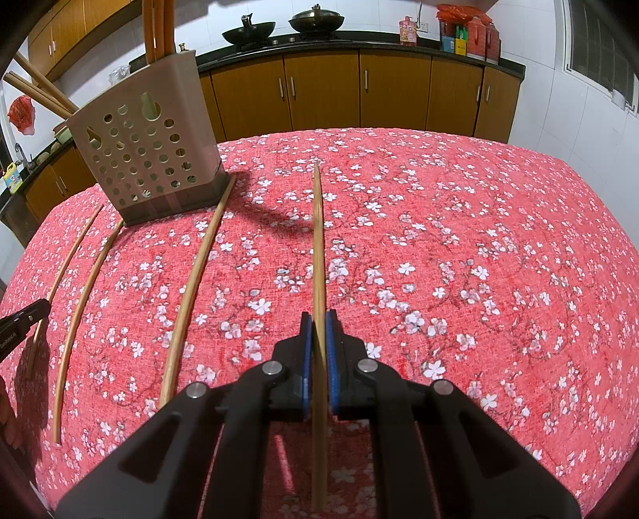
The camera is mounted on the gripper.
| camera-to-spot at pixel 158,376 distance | 11.0cm. |
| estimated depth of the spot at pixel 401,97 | 107.7cm. |
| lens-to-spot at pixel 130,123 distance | 12.9cm. |
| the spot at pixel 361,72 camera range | 96.8cm. |
